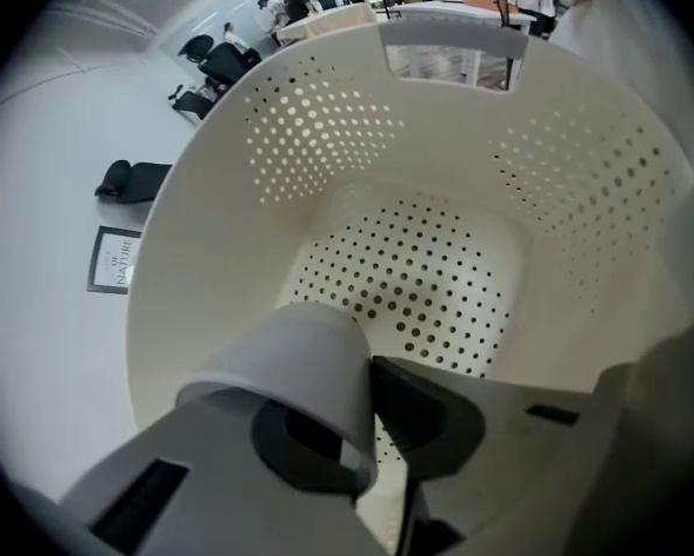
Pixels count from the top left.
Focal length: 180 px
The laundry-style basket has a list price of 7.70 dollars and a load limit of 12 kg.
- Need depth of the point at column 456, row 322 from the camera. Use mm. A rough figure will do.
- Around 127 mm.
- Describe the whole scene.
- A wide-angle view looks down into a large off-white plastic basket with rows of holes in its sides and bottom, while a gripper with dark fingertips holds a light grey, cup-like object at its opening. Around it are a pale floor, black chairs and a framed sign with the word NATURE on it. Tables and a few people can be seen at the top.
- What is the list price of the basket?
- The basket's list price is 7.70 dollars.
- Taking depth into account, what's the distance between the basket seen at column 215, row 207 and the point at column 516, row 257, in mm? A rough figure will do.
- It's about 239 mm.
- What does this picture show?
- A gripper holds a pale cup-like object over an off-white basket full of small holes, with an office-like room in the background.
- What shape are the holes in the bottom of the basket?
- Small and round
